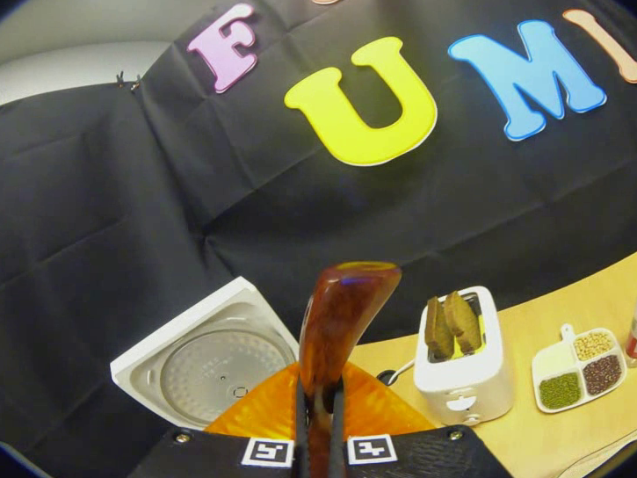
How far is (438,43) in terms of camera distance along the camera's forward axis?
17.77 inches

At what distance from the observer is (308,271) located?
0.768 m

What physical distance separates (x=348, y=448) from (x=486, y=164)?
0.646 meters

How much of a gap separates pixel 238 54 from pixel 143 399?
0.889 m

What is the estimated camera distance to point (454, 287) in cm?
65.7

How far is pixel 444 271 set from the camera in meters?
0.652

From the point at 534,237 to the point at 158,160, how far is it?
3.610 ft

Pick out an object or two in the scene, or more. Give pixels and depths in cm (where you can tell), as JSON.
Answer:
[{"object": "wooden table", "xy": [588, 439]}, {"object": "holder", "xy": [463, 365], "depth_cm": 29.5}]

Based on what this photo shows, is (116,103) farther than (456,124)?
Yes

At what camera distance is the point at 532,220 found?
1.710ft

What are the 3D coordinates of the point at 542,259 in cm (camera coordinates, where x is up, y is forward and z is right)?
(-5.6, 53.6, 55.6)

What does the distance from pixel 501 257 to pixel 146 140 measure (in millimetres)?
1152

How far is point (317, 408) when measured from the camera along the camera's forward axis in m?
0.099

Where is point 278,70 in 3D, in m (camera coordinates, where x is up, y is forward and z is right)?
(0.496, 0.608, -0.102)

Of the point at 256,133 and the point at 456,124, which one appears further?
the point at 256,133

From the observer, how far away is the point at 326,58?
559 millimetres

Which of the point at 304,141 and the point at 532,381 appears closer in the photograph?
the point at 532,381

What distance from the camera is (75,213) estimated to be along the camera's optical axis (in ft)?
2.204
